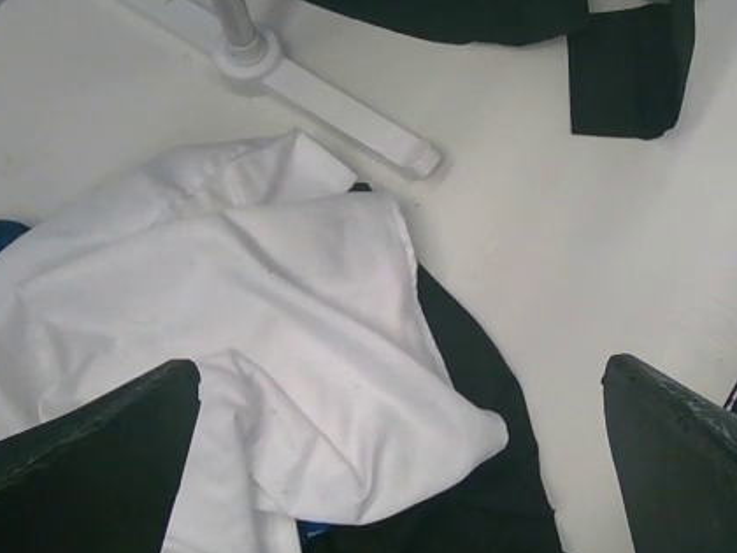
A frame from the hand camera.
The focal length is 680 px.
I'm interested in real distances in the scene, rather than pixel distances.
Pixel (601, 44) and pixel (653, 181) sit about 5 in from each other.
Measured point to point, pixel (153, 265) and pixel (555, 467) are 13 in apart.
Checking pixel (148, 151) against pixel (555, 467), the one with less depth is pixel (555, 467).
From the lens, pixel (653, 181) is about 21 in away.
The distance between the lens and pixel (500, 350) is 20 in.
The distance from the camera to pixel (601, 44) comes out to 22 in.
Relative to the camera, pixel (57, 292) sits at a depth of 18 in.
